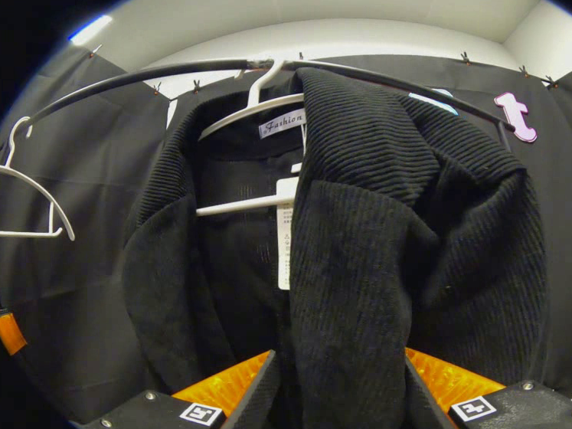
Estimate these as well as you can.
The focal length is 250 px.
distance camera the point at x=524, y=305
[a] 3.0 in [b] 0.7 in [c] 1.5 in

a

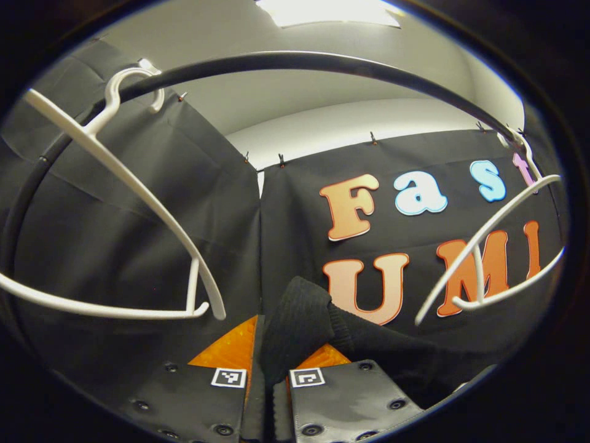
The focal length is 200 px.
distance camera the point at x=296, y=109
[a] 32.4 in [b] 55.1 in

b

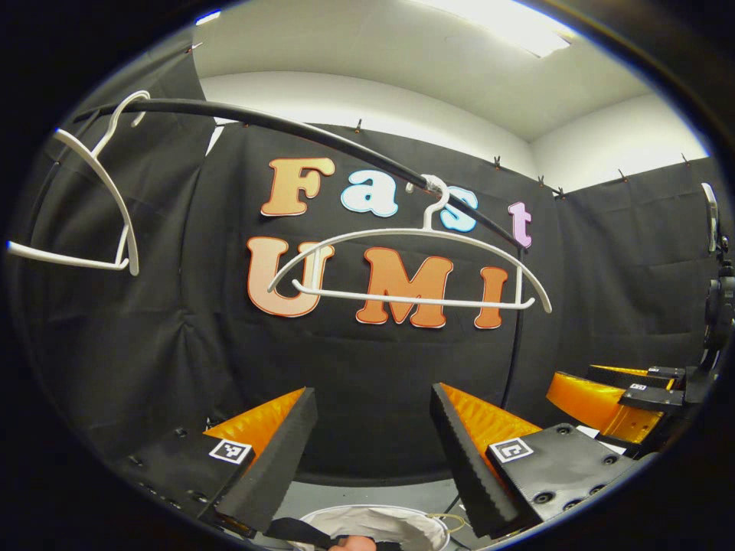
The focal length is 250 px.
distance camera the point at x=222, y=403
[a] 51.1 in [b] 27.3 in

b

